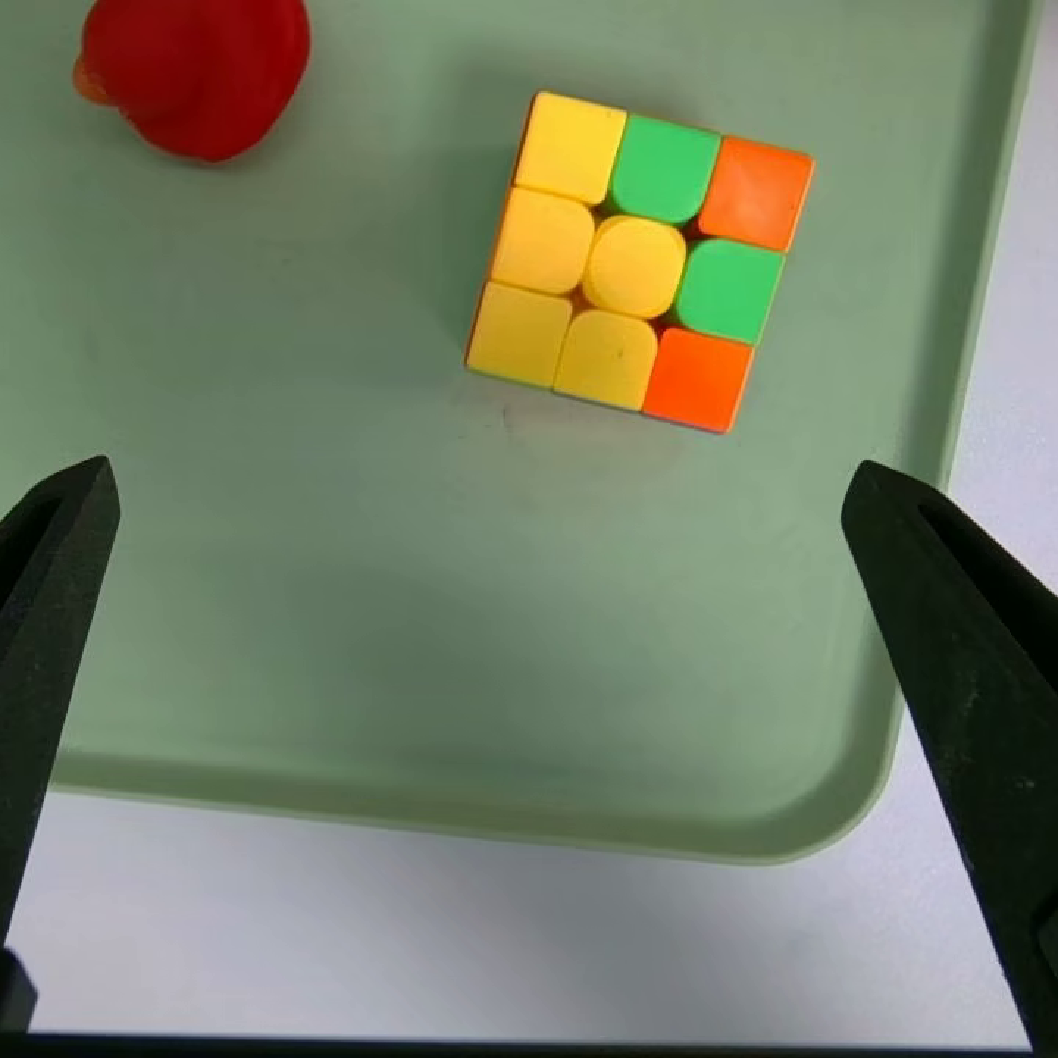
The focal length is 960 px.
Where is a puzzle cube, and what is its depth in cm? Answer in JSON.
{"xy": [653, 203], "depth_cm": 18.3}
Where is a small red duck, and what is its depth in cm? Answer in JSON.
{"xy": [194, 63], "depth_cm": 20.7}
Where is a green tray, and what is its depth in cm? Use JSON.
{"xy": [482, 619], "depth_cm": 26.1}
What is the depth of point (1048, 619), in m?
0.089
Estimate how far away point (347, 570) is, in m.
0.261
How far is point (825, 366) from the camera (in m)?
0.239
